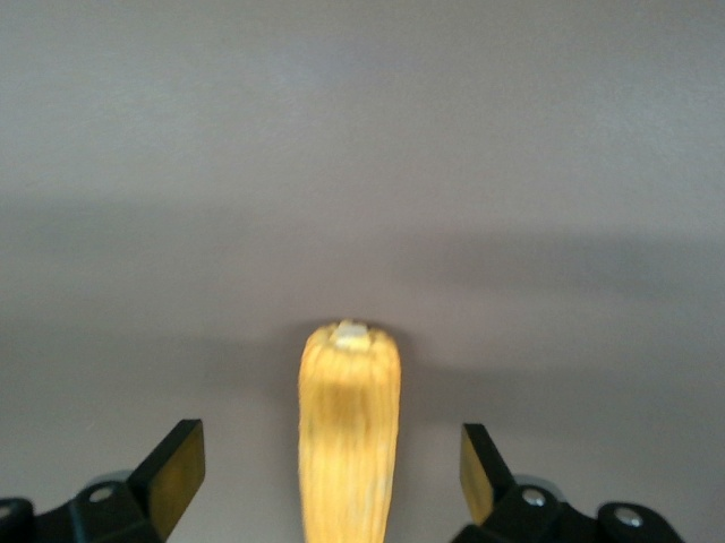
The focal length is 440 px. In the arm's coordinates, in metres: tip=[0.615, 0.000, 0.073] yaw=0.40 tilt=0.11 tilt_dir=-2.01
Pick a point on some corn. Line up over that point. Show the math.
Corn: pixel (351, 361)
Spot straight below the gripper: (347, 387)
Offset right in the image ~ 0.002 m
Offset up in the image ~ 0.011 m
Image right, in the arm's axes = (cos(yaw), sin(yaw)) = (cos(0.40), sin(0.40)) = (0.921, 0.389)
Image up, in the arm's axes = (-sin(yaw), cos(yaw)) = (-0.389, 0.921)
Move = offset right * image right + offset up * image up = 0.002 * (0.921, 0.389) + 0.011 * (-0.389, 0.921) = (-0.002, 0.011) m
Goal = tip + move = (0.615, 0.000) + (-0.002, 0.011) = (0.613, 0.011) m
Distance to move = sqrt((-0.002)**2 + 0.011**2) = 0.011 m
Already lined up (within 0.02 m)? 0.011 < 0.02, so yes
